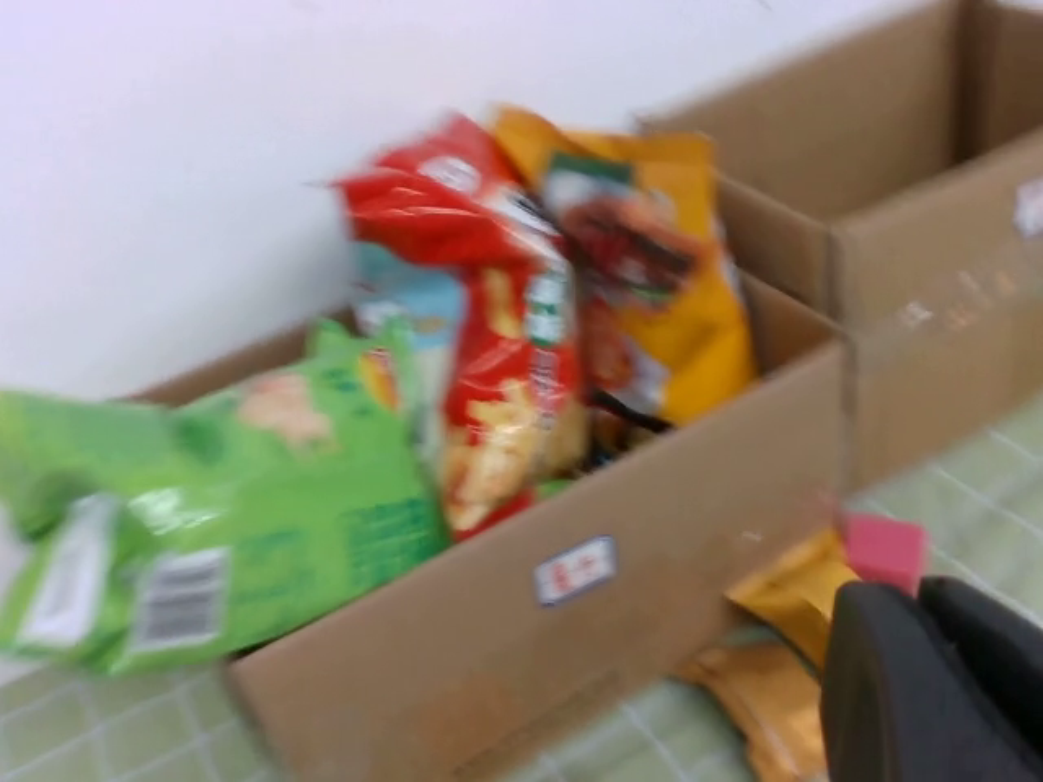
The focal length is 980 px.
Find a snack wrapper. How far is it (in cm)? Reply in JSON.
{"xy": [440, 199], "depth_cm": 41.8}
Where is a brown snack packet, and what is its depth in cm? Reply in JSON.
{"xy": [761, 683], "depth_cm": 45.2}
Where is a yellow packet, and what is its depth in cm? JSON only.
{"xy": [791, 595], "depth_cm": 46.8}
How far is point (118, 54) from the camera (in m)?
0.43
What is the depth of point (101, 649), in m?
0.32
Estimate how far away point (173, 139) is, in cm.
46.4
